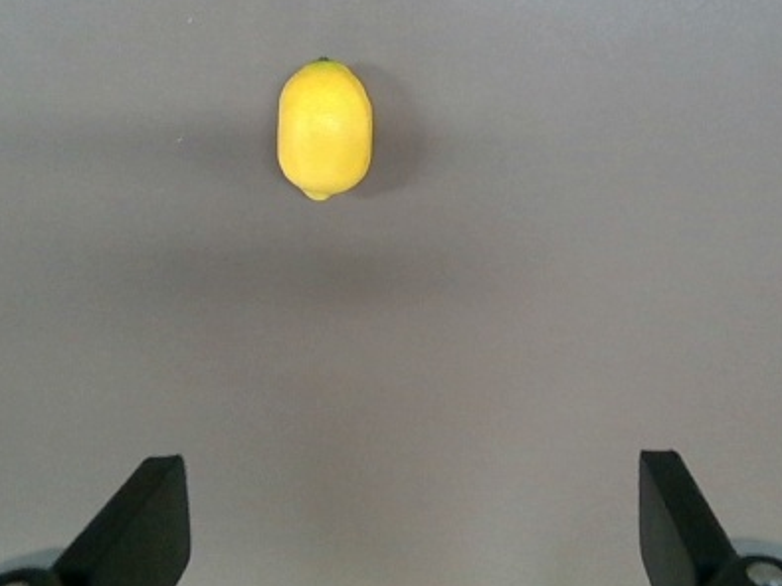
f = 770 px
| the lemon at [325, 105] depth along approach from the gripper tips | 32cm |
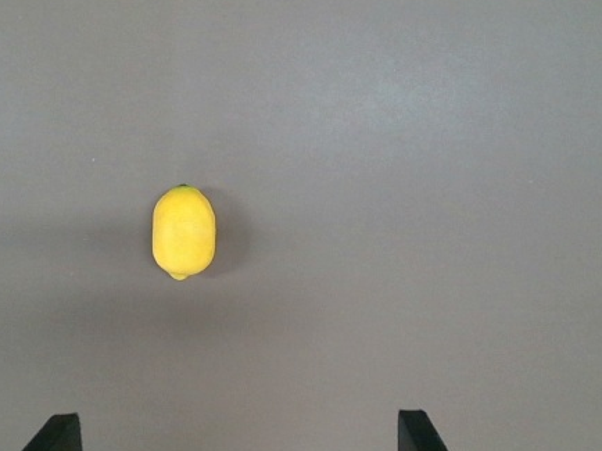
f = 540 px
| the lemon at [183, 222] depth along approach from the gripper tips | 34cm |
